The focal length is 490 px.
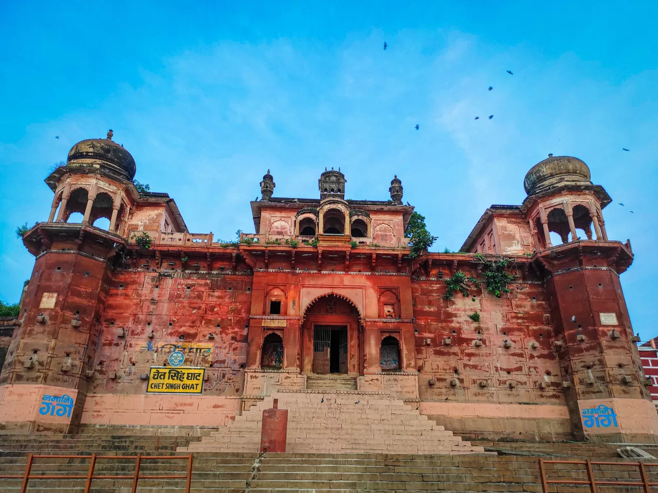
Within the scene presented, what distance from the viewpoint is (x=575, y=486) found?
1048cm

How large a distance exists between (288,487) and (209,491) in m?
1.56

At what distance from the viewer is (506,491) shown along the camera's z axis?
998cm

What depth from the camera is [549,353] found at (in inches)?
722

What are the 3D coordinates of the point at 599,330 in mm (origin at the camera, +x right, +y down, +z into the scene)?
(9429, 2923, 16910)

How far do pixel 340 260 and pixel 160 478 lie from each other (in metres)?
11.7

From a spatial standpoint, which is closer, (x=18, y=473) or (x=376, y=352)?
(x=18, y=473)

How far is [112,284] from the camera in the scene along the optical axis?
61.3 feet

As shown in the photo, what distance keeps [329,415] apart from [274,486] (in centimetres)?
438

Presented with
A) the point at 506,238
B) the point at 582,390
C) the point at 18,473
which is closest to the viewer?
the point at 18,473

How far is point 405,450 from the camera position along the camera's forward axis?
12.6m

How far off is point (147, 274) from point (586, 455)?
52.5ft

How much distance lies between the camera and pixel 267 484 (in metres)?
9.91

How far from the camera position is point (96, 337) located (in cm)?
1747

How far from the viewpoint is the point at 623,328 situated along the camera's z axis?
16.9 m

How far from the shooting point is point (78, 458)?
1179 cm

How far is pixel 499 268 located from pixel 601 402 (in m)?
5.98

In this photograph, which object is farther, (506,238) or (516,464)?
(506,238)

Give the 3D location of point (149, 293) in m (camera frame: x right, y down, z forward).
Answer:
(-6.92, 1.81, 18.72)

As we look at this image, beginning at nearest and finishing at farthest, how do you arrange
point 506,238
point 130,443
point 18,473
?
point 18,473 < point 130,443 < point 506,238

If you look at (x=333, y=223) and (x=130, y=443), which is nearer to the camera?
(x=130, y=443)

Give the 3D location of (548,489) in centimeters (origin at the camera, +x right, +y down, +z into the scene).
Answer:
(460, 511, 1016)

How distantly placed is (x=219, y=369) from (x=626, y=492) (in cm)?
1255
